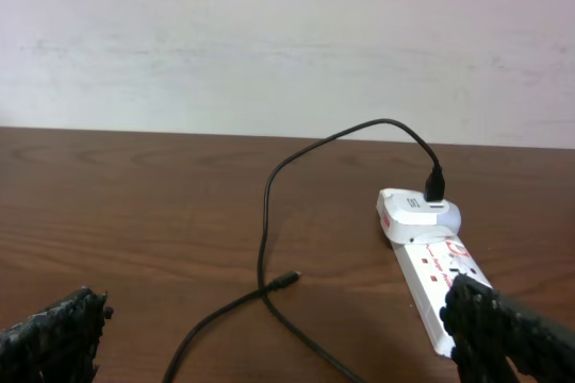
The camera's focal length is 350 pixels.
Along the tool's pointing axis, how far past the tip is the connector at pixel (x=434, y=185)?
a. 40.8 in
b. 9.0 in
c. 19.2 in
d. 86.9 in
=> b.
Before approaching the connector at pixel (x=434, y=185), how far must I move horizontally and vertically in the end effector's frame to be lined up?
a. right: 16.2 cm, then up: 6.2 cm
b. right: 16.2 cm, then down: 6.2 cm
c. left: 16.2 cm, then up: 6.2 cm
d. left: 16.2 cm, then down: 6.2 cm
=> b.
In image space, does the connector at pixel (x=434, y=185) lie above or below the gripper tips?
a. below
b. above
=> b.
